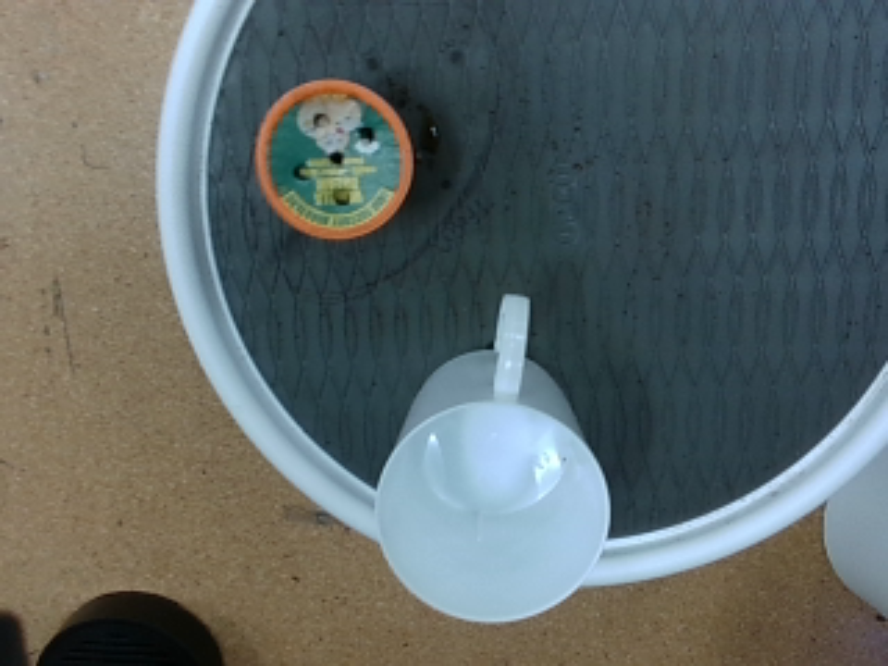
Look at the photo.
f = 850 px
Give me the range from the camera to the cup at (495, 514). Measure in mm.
331 mm
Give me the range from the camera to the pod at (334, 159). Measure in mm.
278 mm
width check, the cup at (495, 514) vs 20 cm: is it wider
no
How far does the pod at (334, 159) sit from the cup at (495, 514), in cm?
14.9 cm
